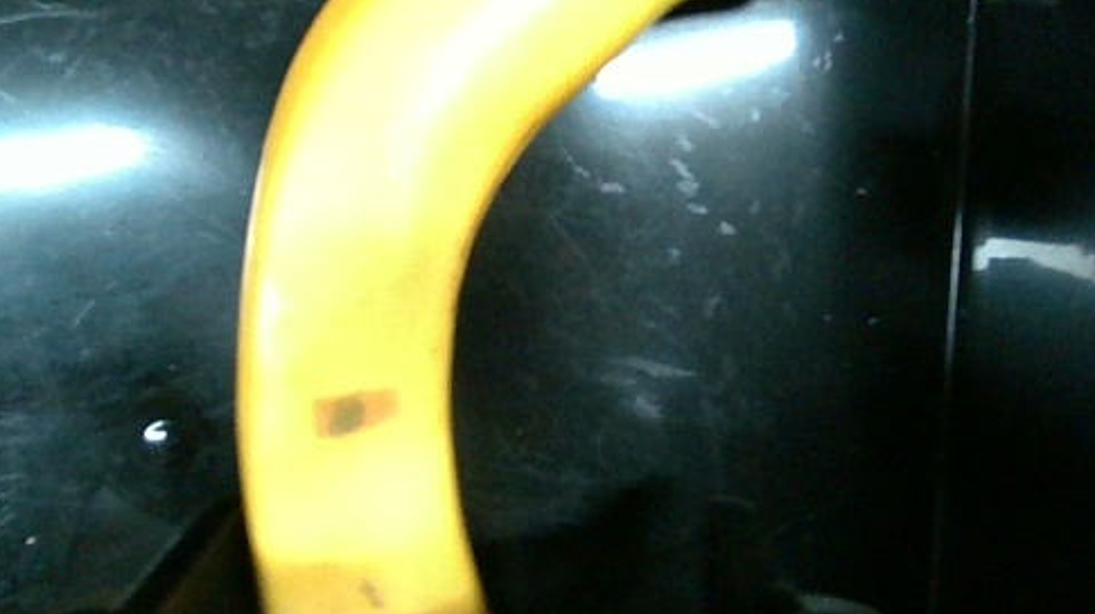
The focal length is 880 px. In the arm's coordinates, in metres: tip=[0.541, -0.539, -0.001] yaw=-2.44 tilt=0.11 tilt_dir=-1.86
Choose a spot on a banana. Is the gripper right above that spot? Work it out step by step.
Banana: pixel (475, 21)
Spot straight below the gripper: (480, 559)
Error right in the picture ≈ 0.000 m
Error up in the picture ≈ 0.093 m
Picture right, in the arm's axes = (cos(yaw), sin(yaw)) = (cos(-2.44), sin(-2.44)) = (-0.764, -0.645)
Picture up, in the arm's axes = (-sin(yaw), cos(yaw)) = (0.645, -0.764)
Move = error right × picture right + error up × picture up = 0.000 × (-0.764, -0.645) + 0.093 × (0.645, -0.764) = (0.060, -0.071) m
New position = tip + move = (0.541, -0.539) + (0.060, -0.071) = (0.601, -0.610) m
Distance to move = √(0.060² + (-0.071)²) = 0.093 m
Lined up (within 0.02 m)? 0.093 ≥ 0.02, so no
